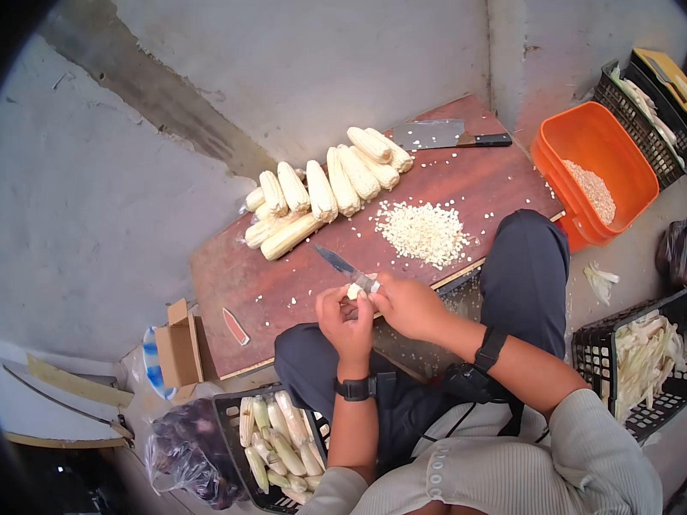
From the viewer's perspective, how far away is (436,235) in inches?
20.11

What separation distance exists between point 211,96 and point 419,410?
0.71 meters

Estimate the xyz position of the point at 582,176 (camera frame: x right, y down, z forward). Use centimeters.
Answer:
(76.2, -26.7, 55.0)

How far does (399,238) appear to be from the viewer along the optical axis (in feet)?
1.76

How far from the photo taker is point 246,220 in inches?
27.61

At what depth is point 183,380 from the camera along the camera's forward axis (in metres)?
0.81

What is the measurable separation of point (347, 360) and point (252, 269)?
397 millimetres

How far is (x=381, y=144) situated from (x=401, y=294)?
0.34 meters

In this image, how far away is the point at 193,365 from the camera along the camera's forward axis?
81.6 cm

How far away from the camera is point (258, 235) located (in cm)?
61.1

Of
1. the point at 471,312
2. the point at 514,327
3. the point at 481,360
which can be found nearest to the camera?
the point at 481,360

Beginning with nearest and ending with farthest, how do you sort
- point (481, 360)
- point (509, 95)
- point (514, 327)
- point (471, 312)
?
point (481, 360) < point (514, 327) < point (509, 95) < point (471, 312)

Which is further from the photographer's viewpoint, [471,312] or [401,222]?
[471,312]

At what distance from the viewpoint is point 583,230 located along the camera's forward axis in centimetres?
40.1

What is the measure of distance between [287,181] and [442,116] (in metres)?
0.43

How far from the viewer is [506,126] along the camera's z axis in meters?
0.60

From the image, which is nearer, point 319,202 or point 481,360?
point 481,360

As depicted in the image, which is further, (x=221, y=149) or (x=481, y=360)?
(x=221, y=149)

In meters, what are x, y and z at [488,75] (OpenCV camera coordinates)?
(0.392, -0.513, 0.515)

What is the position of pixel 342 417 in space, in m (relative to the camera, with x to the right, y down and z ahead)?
(-0.006, 0.260, 0.369)

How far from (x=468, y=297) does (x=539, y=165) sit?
0.44 m

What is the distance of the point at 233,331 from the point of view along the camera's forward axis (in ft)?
2.07

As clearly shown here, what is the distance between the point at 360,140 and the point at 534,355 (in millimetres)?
529
